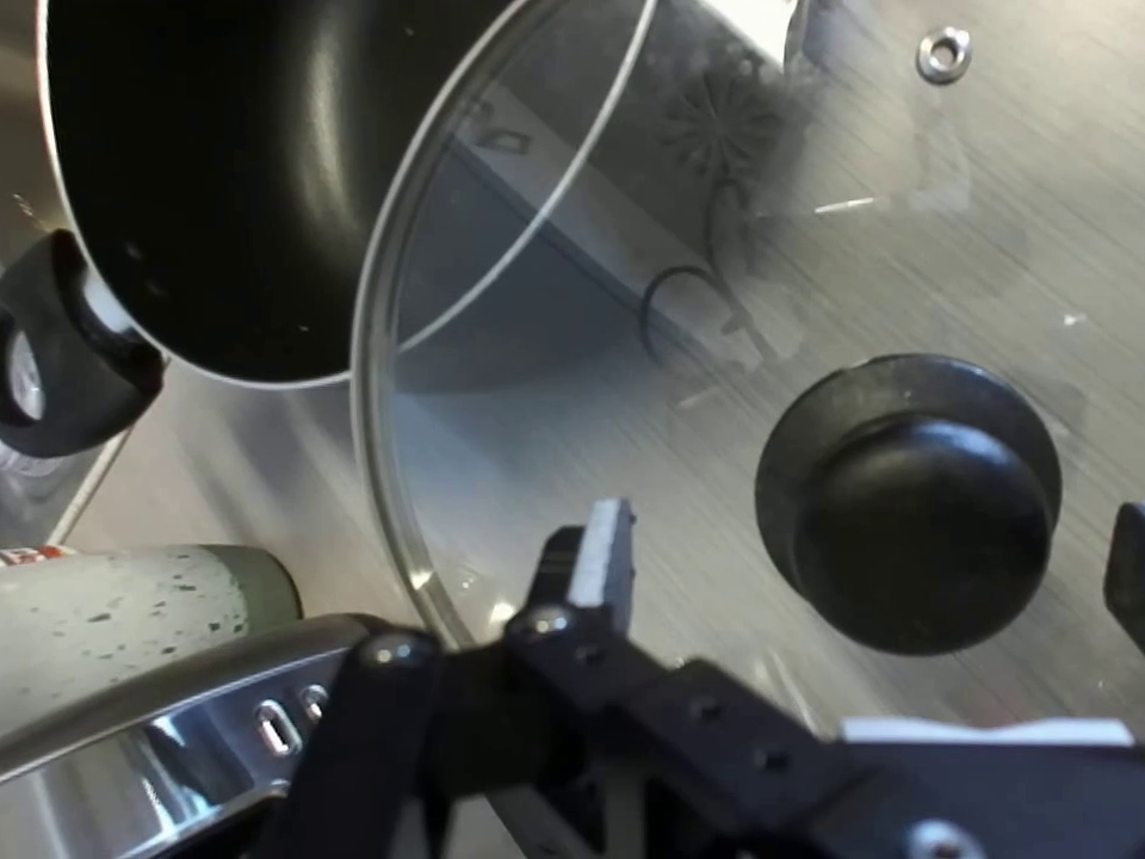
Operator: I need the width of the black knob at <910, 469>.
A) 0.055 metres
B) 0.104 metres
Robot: A
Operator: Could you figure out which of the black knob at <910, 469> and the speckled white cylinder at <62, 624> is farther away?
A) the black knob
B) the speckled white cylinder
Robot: B
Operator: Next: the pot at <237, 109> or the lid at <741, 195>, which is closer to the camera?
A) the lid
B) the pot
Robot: A
